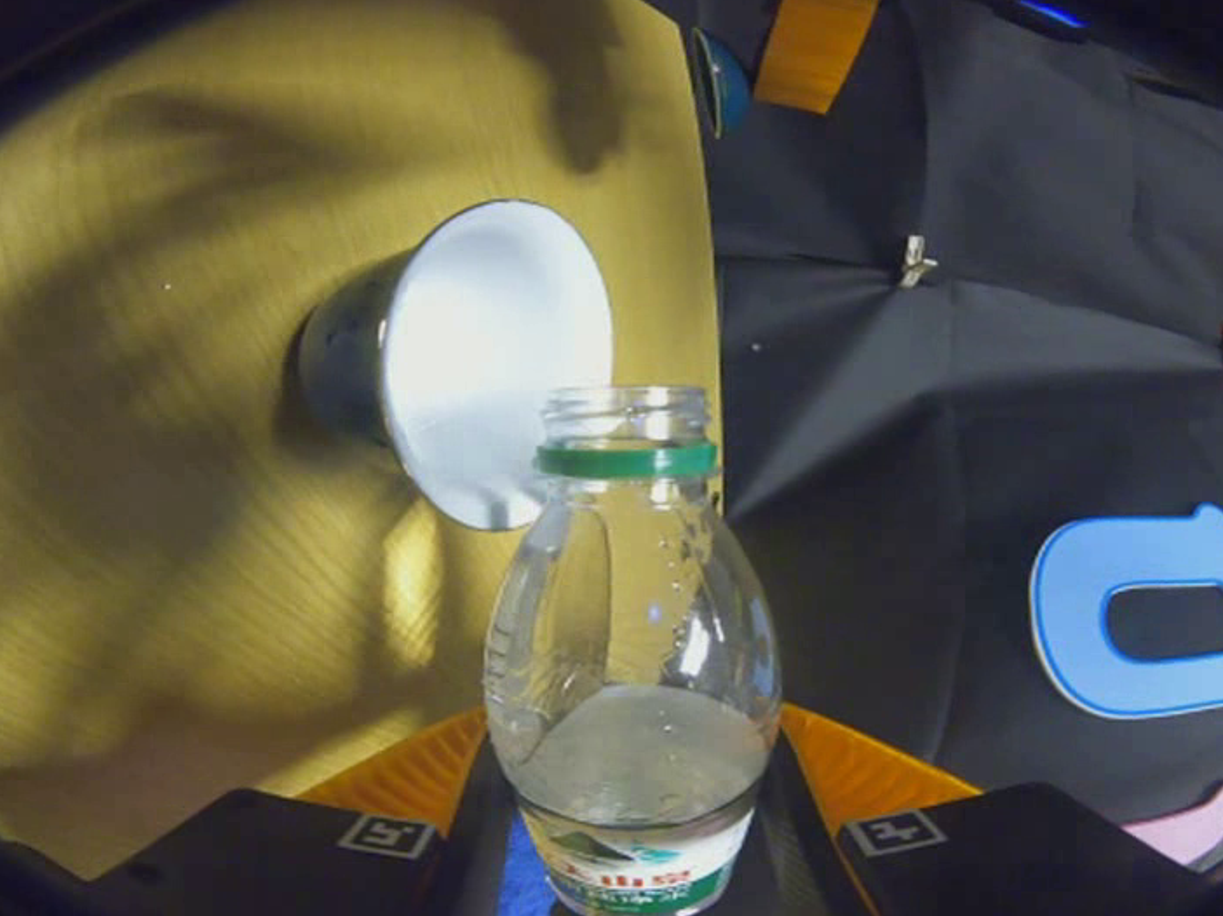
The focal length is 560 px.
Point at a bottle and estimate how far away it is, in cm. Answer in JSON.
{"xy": [635, 641], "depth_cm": 9.9}
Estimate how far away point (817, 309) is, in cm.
59.6
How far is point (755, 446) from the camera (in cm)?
59.7
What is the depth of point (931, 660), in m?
0.452
